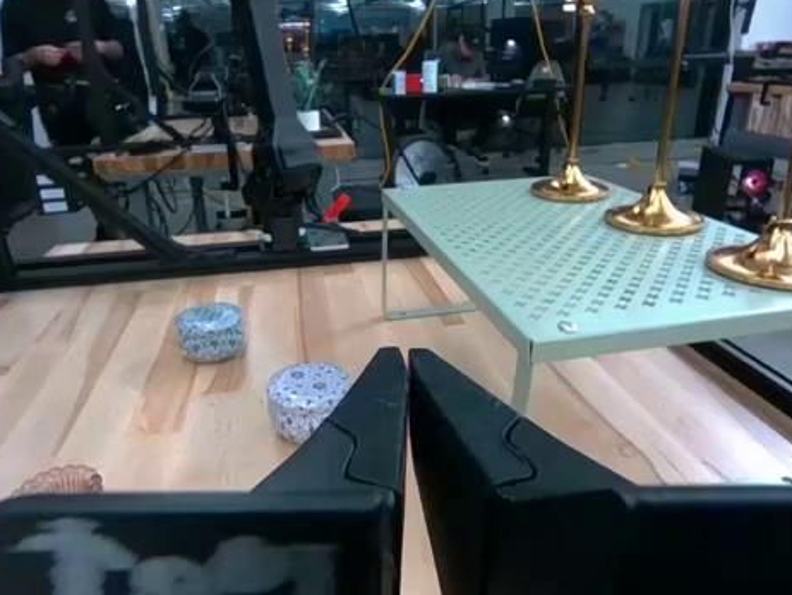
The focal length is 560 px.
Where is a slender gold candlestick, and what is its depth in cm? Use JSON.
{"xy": [770, 263], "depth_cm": 30.4}
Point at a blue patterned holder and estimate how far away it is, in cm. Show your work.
Position in the image: (211, 323)
Edges: (180, 337), (243, 328)
Apparent span = √((243 − 180)² + (337 − 328)²) = 64 px
True span ≈ 5.7 cm
Distance = focal length × true span / apparent span = 560 × 5.7 / 64 = 49.9 cm
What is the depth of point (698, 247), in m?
0.364
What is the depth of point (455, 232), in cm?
41.6
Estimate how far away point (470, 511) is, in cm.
6.9
